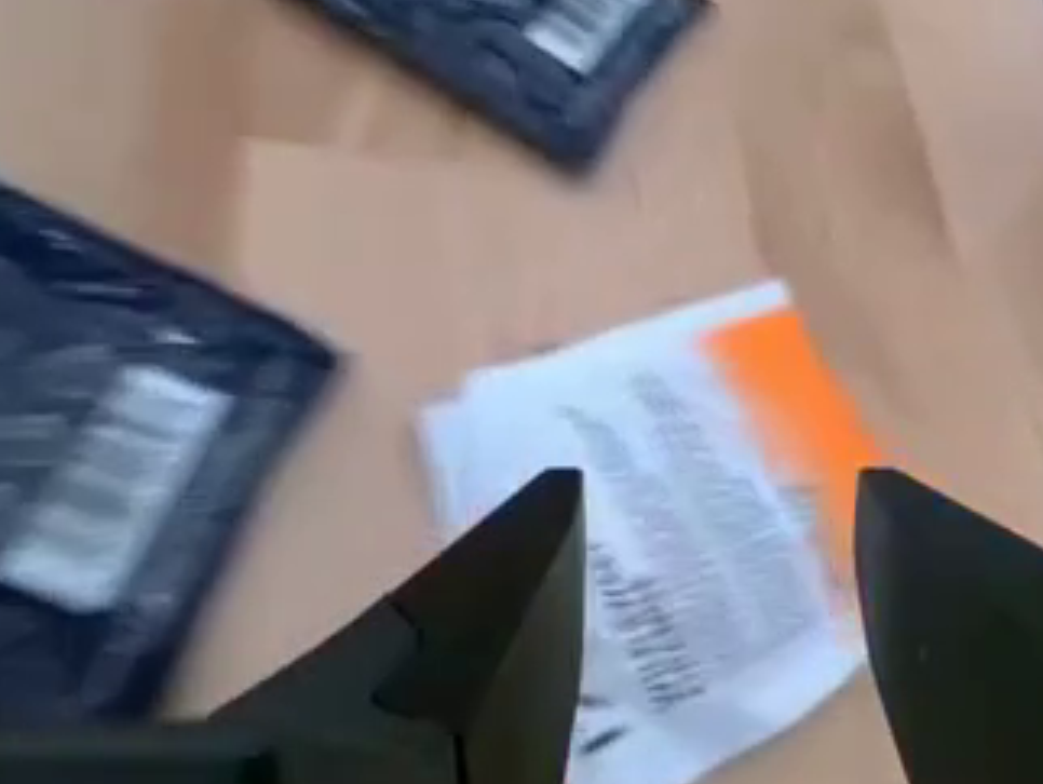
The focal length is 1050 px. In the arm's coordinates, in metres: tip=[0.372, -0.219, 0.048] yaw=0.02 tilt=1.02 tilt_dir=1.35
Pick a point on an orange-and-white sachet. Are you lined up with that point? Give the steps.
Orange-and-white sachet: at (672, 542)
Spot straight below the gripper: (589, 655)
Offset right in the picture ~ 0.012 m
Offset up in the picture ~ 0.019 m
Picture right, in the arm's axes = (cos(yaw), sin(yaw)) = (cos(0.02), sin(0.02)) = (1.000, 0.020)
Picture up, in the arm's axes = (-sin(yaw), cos(yaw)) = (-0.020, 1.000)
Move = offset right * picture right + offset up * picture up = 0.012 * (1.000, 0.020) + 0.019 * (-0.020, 1.000) = (0.012, 0.019) m
Target = tip + move = (0.372, -0.219) + (0.012, 0.019) = (0.384, -0.200) m
Length of the move = sqrt(0.012**2 + 0.019**2) = 0.022 m
Lined up (within 0.02 m)? 0.022 >= 0.02, so no
